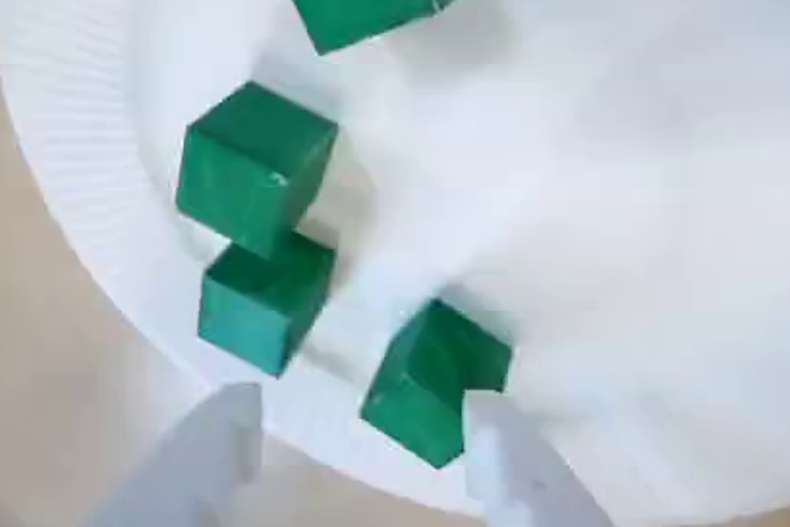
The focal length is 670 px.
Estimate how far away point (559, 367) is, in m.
0.138
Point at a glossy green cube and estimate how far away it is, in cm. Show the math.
Location: (257, 153)
Endpoints: (217, 230), (283, 99)
Span in the image = √((283 - 217)² + (230 - 99)²) = 147 px
Physical span ≈ 2.8 cm
Depth = focal length · physical span / span in the image = 670 · 2.8 / 147 = 12.8 cm
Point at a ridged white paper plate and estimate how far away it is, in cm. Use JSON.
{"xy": [673, 149], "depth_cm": 10.9}
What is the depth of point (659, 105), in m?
0.107
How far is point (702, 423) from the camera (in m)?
0.128
